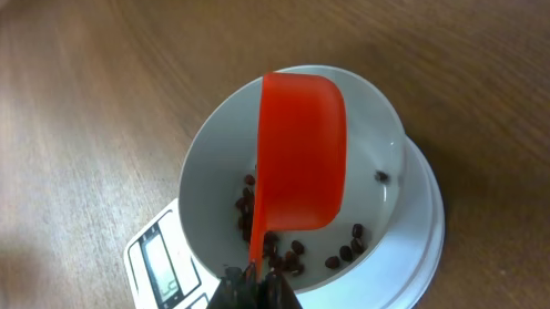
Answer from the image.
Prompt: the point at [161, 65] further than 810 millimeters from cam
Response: No

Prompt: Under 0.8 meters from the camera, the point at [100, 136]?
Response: Yes

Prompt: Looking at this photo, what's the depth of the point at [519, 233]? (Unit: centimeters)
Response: 19.9 centimeters

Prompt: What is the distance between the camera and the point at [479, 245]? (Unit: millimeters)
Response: 204 millimeters

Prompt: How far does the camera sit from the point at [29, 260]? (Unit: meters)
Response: 0.356 meters

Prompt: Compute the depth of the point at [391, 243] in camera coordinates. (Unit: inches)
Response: 7.2 inches

